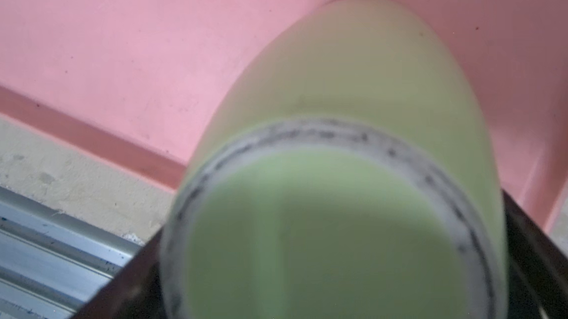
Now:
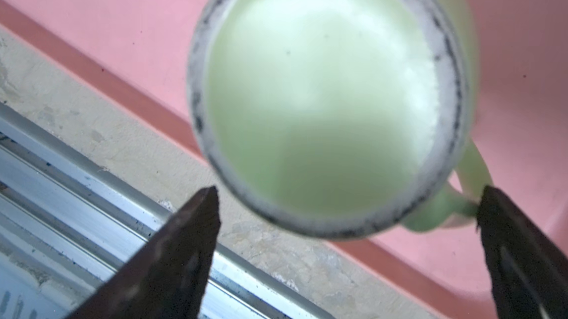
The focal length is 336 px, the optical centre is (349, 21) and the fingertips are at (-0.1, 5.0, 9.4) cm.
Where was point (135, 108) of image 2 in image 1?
[81, 142]
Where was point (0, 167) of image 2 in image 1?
out of view
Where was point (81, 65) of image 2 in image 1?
[15, 106]
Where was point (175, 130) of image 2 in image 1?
[126, 158]
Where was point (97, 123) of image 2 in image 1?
[45, 164]
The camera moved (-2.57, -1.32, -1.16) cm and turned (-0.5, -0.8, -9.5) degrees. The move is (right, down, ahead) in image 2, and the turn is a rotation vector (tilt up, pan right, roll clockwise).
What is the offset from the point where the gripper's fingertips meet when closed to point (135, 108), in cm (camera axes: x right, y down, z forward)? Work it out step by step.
Match in image 1: (81, 142)
Lens distortion: small
With the camera's turn undone = (81, 142) rotated by (0.5, 0.8, 9.5) degrees = (73, 93)
Shift in x = 73 − 135 = -62 px
Pixels from centre = 73 − 349 = -276 px
Depth = (focal length × move right − pixels from centre × move ahead) / shift = (336 × (-2.57) − (-276) × (-1.16)) / (-62) = (-863.52 − 320.16) / (-62) = -1183.68 / (-62) = 19.1 cm
Right of the camera ≈ -12.2 cm
Down from the camera ≈ 4.6 cm
From the fingertips = (right, down, depth) − fingertips = (-12.2, 4.6, 19.1) − (-0.1, 5.0, 9.4) = (-12.1, -0.4, 9.7) cm
Is that point where the fingertips would close? no
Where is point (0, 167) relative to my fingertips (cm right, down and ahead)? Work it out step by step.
Match in image 1: out of view, so can't triangulate
Depth ≈ 21.6 cm
Right of the camera ≈ -22.6 cm
Down from the camera ≈ 8.8 cm
From the fingertips = (right, down, depth) − fingertips = (-22.6, 8.8, 21.6) − (-0.1, 5.0, 9.4) = (-22.5, 3.8, 12.2) cm
Is that point where the fingertips would close? no
